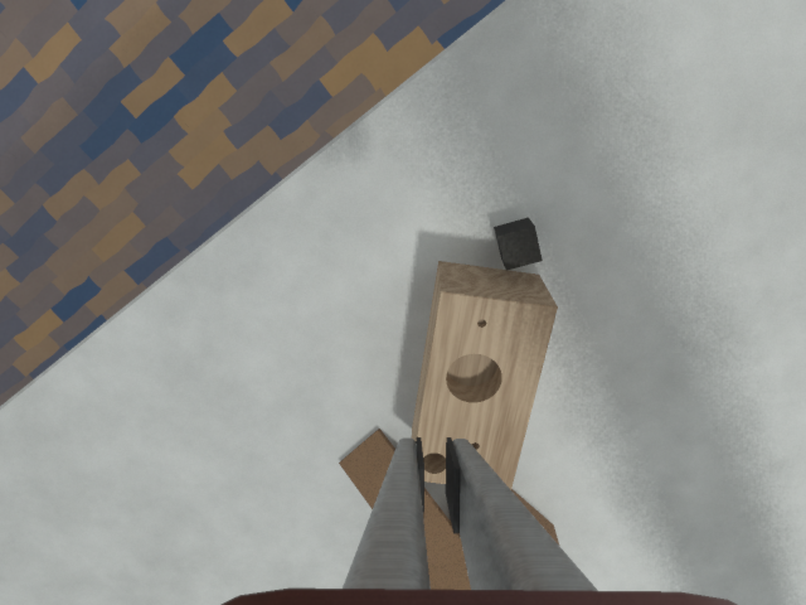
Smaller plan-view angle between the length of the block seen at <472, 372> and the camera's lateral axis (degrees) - 83 deg
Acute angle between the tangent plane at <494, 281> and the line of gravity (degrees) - 0 deg
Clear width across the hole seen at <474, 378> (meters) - 0.030 m
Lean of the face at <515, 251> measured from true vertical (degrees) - 90 deg
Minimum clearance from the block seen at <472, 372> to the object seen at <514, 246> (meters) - 0.006 m
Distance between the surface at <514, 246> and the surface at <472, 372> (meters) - 0.076 m
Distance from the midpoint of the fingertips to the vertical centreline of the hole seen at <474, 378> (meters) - 0.050 m
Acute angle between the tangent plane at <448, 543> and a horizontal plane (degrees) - 27 deg
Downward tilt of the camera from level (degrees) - 68 deg
